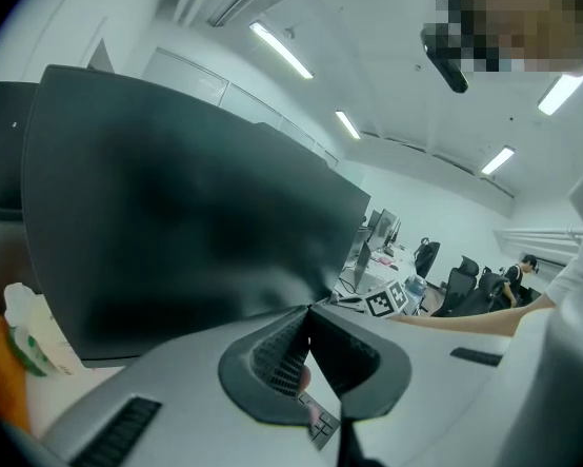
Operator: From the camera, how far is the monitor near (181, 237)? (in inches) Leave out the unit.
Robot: 5.5
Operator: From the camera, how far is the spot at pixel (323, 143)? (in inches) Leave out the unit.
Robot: 150.8
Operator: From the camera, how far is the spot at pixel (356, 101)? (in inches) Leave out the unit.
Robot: 115.9
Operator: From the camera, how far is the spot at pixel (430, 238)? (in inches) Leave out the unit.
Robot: 130.2
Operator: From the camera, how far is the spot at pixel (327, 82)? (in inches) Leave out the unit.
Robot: 107.9
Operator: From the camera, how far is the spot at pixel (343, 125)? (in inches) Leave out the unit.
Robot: 158.1
